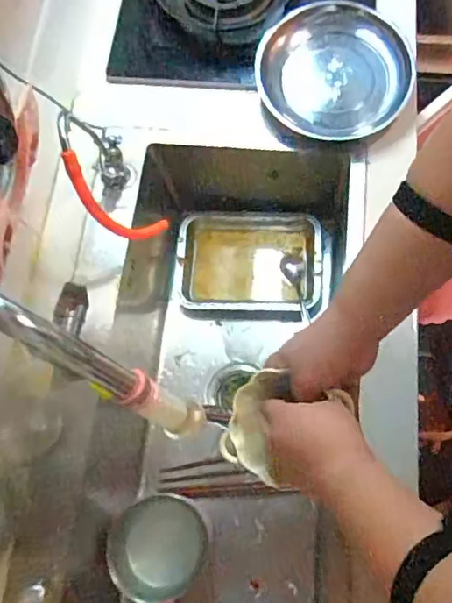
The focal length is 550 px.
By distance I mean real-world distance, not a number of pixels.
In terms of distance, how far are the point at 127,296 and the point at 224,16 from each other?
0.486m

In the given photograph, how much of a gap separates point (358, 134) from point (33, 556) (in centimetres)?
72.9

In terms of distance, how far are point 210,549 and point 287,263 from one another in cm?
48.0

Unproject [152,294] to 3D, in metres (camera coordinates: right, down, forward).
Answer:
(-0.121, -0.013, 0.995)

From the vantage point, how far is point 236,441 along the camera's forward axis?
1.915 ft

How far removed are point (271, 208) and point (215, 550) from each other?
57.5cm

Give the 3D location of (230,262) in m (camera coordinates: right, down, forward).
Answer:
(0.016, -0.074, 1.049)

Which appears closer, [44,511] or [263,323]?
[44,511]

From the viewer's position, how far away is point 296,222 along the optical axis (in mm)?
999

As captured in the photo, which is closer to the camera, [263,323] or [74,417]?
[74,417]

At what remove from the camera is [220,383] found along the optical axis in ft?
3.129

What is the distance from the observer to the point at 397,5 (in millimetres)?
1450

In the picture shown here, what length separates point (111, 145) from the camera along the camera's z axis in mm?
823

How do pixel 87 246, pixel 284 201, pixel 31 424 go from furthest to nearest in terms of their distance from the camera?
pixel 284 201, pixel 87 246, pixel 31 424

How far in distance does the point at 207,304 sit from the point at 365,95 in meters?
0.431

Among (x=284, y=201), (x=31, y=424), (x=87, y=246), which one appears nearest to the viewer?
(x=31, y=424)

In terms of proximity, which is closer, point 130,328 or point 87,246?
point 87,246

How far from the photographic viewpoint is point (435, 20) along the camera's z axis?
154.8 cm

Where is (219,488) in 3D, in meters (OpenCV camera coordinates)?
(-0.005, 0.299, 0.888)

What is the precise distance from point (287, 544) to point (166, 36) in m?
0.835

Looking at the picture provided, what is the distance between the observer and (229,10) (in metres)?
0.895

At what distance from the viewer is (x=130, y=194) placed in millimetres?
864

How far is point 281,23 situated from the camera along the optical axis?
85.3cm
